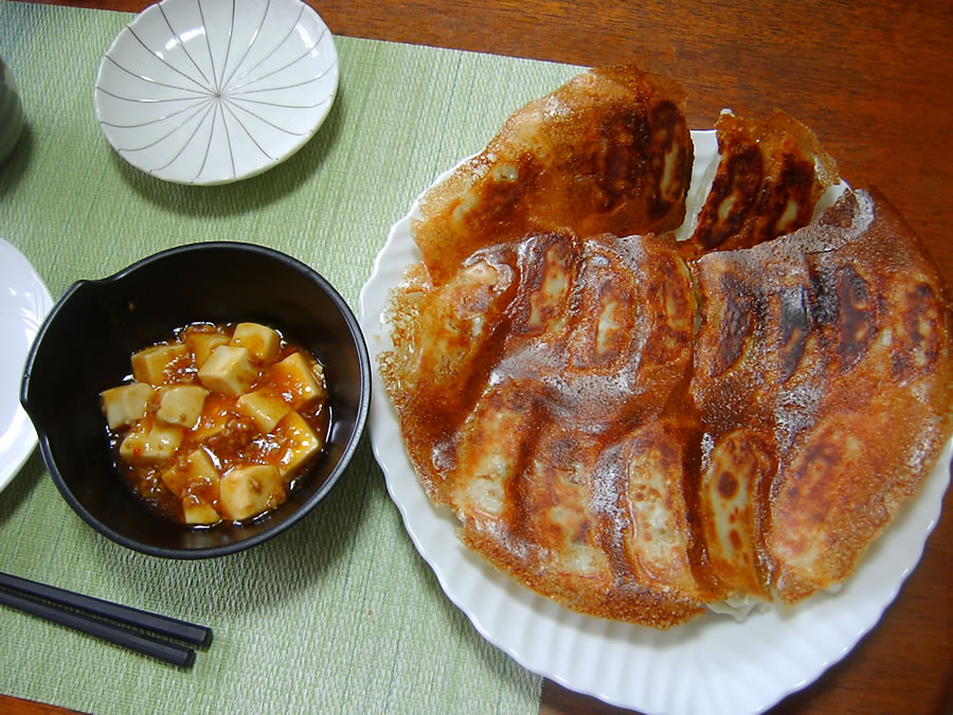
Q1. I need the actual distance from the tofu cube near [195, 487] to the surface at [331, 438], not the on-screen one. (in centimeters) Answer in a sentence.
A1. The straight-line distance between the tofu cube near [195, 487] and the surface at [331, 438] is 6.1 centimetres.

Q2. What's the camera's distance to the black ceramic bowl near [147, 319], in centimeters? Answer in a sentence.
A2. The black ceramic bowl near [147, 319] sits 48.0 centimetres from the camera.

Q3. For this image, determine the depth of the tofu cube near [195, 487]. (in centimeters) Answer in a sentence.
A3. The distance between the lens and the tofu cube near [195, 487] is 45.2 centimetres.

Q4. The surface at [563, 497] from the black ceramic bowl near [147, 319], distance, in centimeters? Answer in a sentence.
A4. The estimated distance from the black ceramic bowl near [147, 319] to the surface at [563, 497] is 20.4 centimetres.

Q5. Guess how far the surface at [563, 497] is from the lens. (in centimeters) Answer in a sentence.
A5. From the lens, the surface at [563, 497] is about 43.5 centimetres away.

